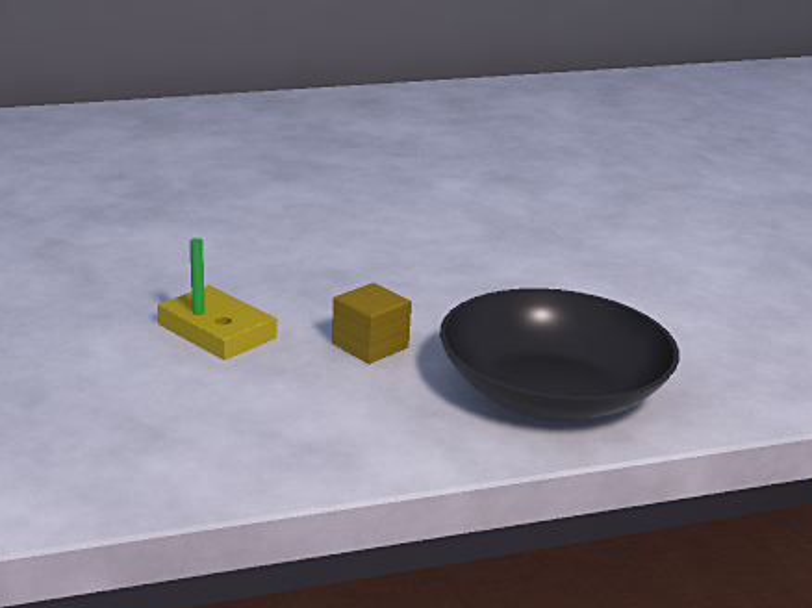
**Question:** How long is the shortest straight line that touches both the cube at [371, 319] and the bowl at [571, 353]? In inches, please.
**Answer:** 0.9

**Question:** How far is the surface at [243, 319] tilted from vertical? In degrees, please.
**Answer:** 89

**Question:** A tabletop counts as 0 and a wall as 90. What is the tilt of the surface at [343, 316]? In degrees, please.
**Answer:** 89

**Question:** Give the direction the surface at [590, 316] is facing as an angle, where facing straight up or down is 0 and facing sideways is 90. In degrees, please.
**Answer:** 56

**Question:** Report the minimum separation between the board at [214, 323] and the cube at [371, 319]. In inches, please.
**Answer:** 1.3

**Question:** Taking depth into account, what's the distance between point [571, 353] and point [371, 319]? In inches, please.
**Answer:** 4.7

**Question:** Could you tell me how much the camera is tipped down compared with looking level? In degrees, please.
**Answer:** 26

